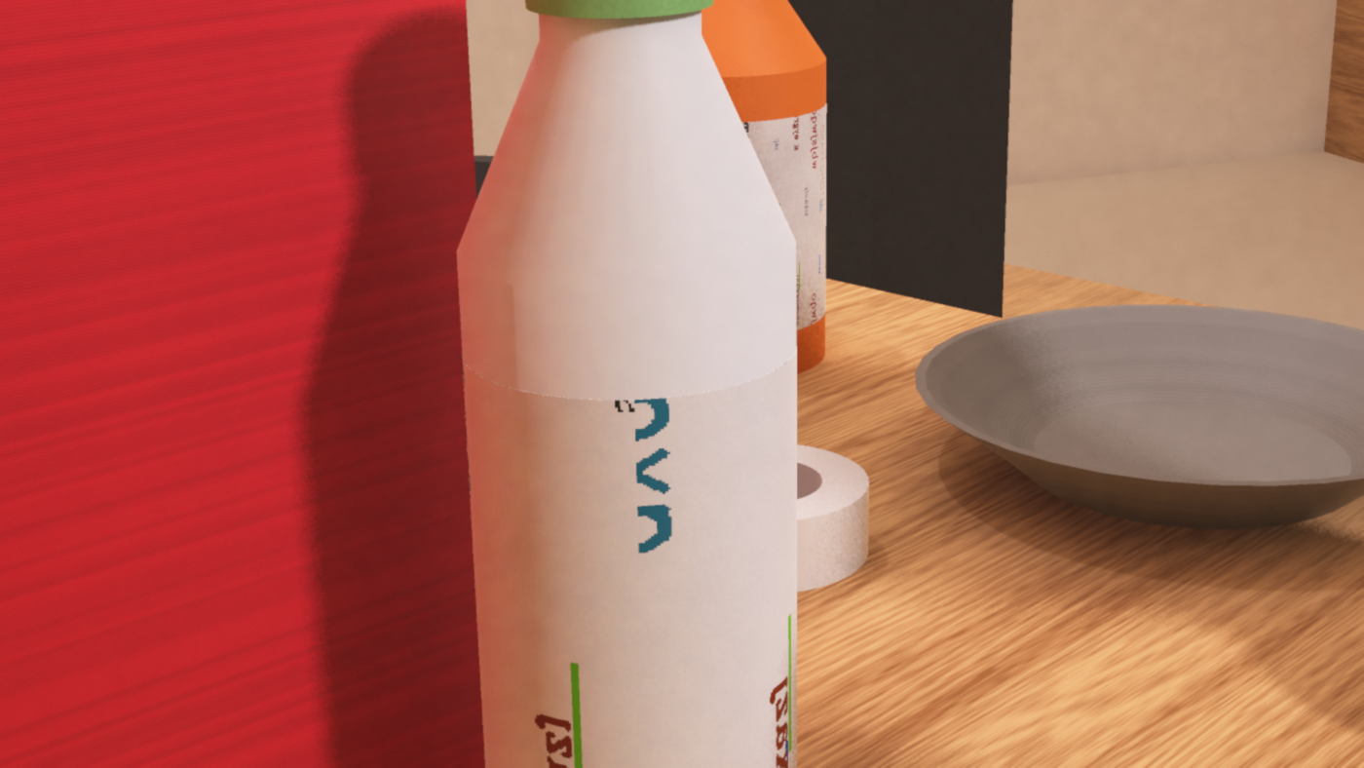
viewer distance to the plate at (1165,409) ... 23.4 inches.
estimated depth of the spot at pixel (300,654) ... 14.1 inches.
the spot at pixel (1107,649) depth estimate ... 17.9 inches.
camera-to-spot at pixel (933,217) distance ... 71.0 inches.
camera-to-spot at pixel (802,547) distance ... 19.1 inches.
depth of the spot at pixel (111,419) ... 12.7 inches.
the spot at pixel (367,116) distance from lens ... 13.5 inches.
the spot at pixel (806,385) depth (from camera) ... 25.0 inches.
